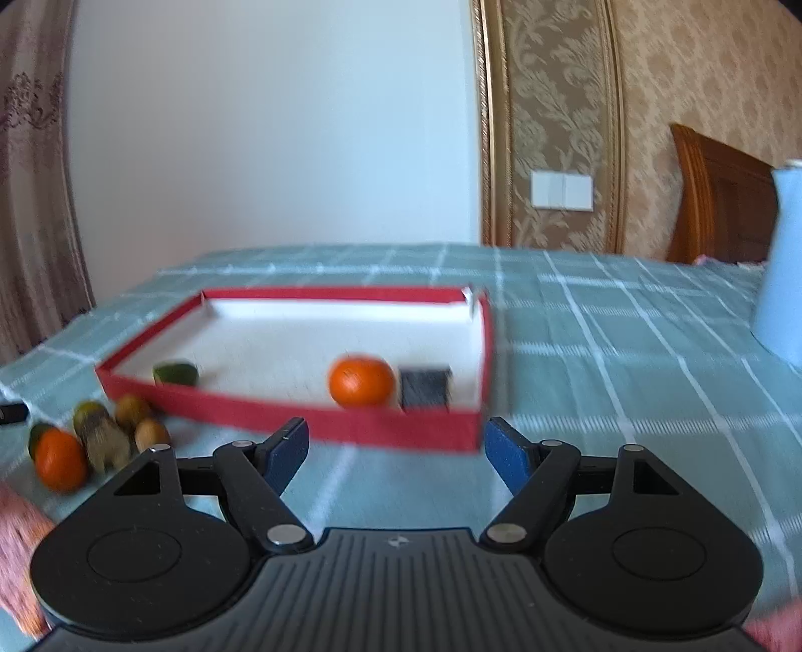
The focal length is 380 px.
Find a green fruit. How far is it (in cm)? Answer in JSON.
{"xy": [174, 374], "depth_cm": 26.0}
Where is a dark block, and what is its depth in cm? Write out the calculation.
Position in the image: (425, 386)
Endpoints: (400, 389), (449, 386)
Apparent span = sqrt((449 - 400)^2 + (389 - 386)^2) = 49 px
True span: about 3.0 cm
Distance = focal length * true span / apparent span = 380 * 3.0 / 49 = 23.3 cm
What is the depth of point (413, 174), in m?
0.89
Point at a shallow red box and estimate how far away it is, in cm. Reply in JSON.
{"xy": [321, 419], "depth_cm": 21.4}
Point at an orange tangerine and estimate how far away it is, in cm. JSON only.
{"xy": [361, 380], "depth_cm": 23.4}
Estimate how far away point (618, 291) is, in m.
0.45
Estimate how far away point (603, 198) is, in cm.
83.3
